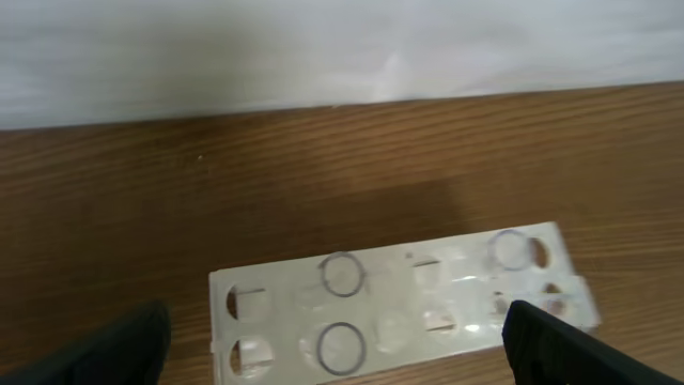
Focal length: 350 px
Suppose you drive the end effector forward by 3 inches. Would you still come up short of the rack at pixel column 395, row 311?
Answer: Nope
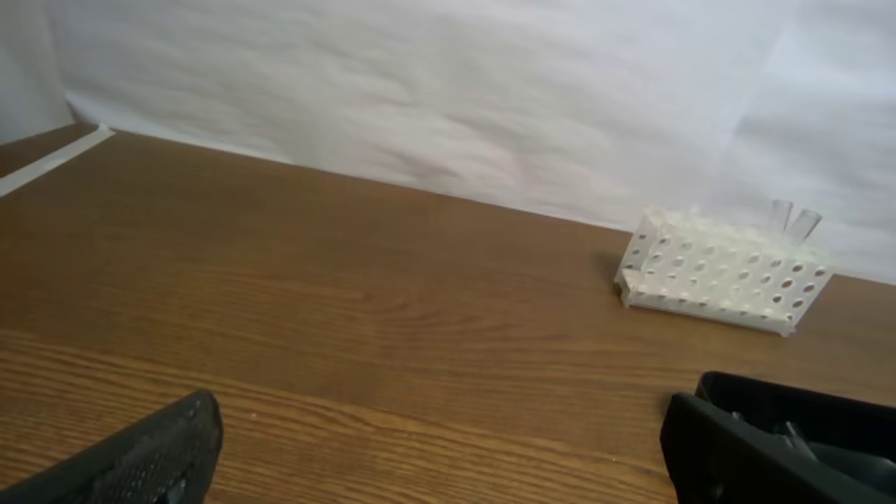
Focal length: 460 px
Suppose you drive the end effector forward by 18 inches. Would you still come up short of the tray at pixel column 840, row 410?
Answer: Nope
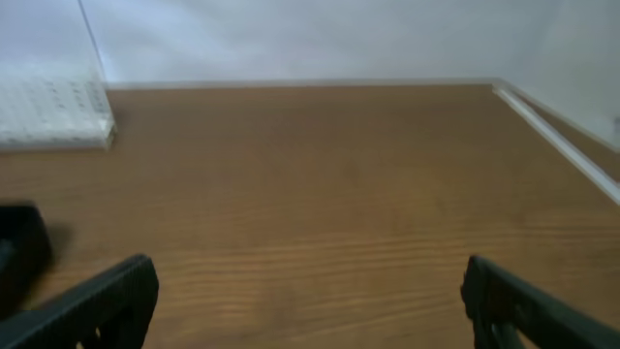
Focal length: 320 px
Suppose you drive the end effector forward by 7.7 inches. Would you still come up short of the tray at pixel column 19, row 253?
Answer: Nope
